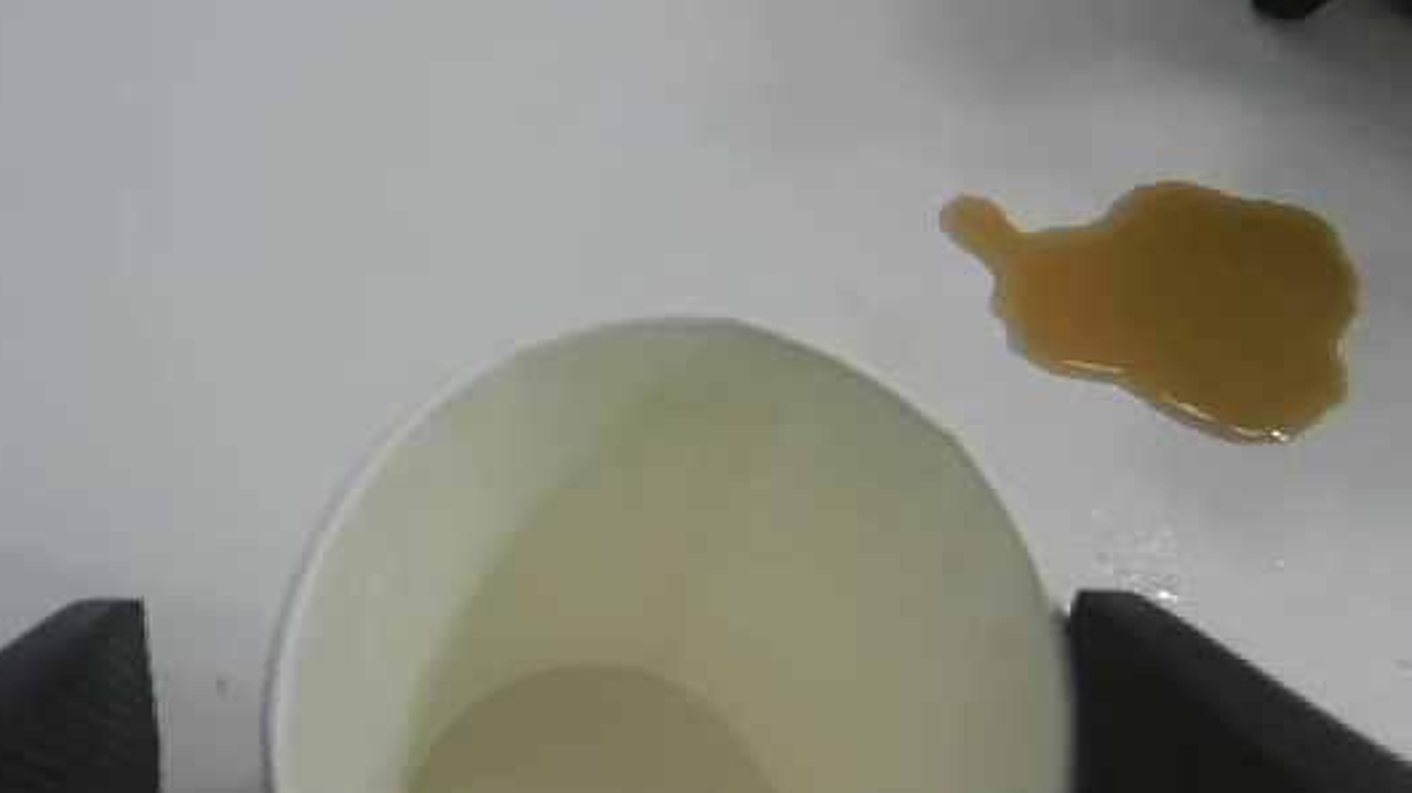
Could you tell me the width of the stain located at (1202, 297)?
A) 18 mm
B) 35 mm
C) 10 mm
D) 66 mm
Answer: D
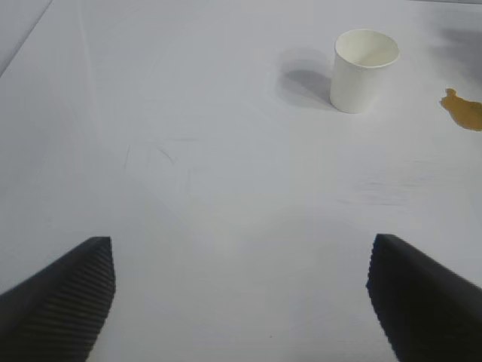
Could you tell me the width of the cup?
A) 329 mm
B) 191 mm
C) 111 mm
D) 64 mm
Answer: D
